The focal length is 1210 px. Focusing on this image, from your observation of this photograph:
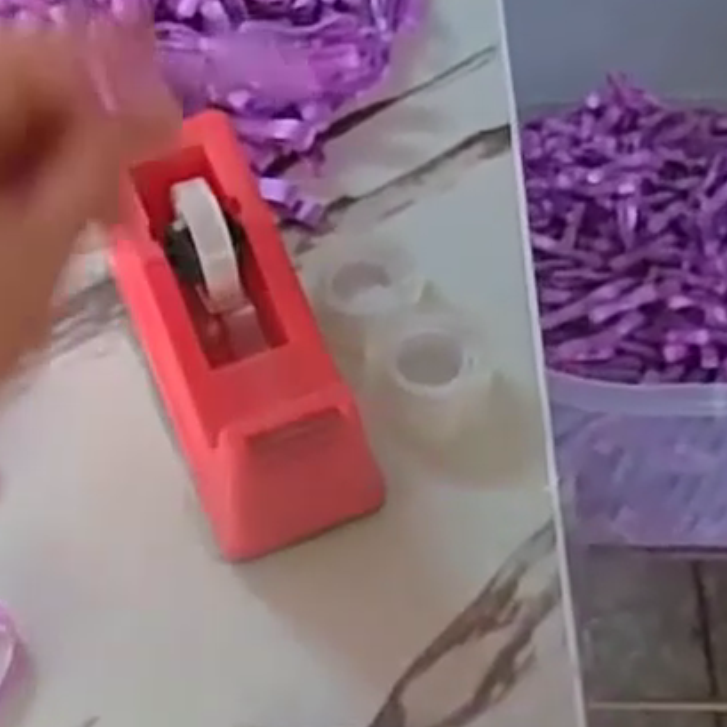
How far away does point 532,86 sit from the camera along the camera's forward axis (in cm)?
181.3

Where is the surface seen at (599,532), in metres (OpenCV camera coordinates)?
(0.157, 0.113, 0.844)

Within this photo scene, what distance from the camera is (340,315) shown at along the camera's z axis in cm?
47.7

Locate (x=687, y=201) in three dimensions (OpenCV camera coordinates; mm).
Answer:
(253, -129, 986)

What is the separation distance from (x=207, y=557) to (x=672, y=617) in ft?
2.879

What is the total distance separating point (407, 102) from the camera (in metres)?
0.546

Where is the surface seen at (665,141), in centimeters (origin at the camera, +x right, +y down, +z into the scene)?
(25.0, -18.7, 104.0)

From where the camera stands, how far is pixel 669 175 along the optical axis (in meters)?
1.008

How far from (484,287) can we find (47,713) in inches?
9.03

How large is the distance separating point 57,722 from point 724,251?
0.690 metres

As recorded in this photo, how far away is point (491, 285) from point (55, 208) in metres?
0.234

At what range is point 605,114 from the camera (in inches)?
41.49

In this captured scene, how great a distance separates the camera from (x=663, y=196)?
99.0 cm

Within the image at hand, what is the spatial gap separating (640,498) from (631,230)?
0.219 m

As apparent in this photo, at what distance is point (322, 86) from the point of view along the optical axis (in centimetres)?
52.9

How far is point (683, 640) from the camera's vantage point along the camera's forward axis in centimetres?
120.0

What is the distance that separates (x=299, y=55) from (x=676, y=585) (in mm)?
847

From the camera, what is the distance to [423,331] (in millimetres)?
452
